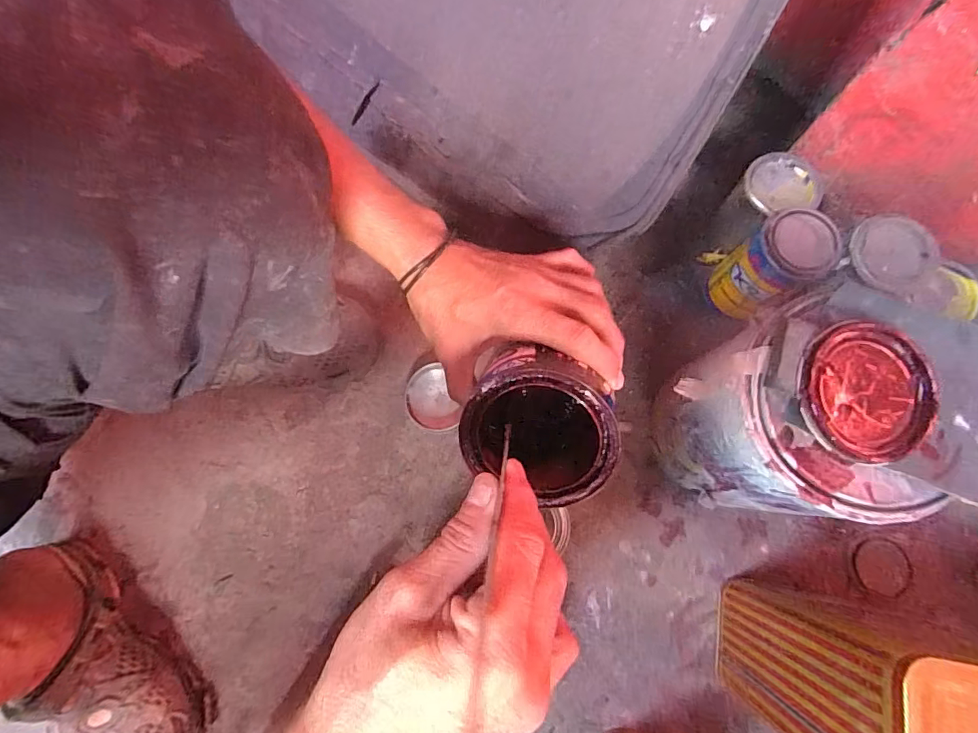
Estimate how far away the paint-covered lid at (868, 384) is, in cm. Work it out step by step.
Opposite edges: (868, 321), (868, 464)
Physical size: about 9.2 cm
Size in pixels = 464 - 321 = 143 px
Focal length: about 490 px
Distance from the camera = focal length * physical size / size in pixels = 490 * 9.2 / 143 = 31.5 cm
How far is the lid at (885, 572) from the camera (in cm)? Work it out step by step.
Opposite edges: (852, 568), (912, 568)
Physical size: about 6.0 cm
Size in pixels = 912 - 852 = 60 px
Distance from the camera = focal length * physical size / size in pixels = 490 * 6.0 / 60 = 49.0 cm
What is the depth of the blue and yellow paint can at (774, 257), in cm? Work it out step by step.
Opposite edges: (707, 297), (837, 227)
Physical size: about 15.1 cm
Size in pixels = sqrt((837 - 707)^2 + (297 - 227)^2) = 148 px
Distance from the camera = focal length * physical size / size in pixels = 490 * 15.1 / 148 = 50.0 cm
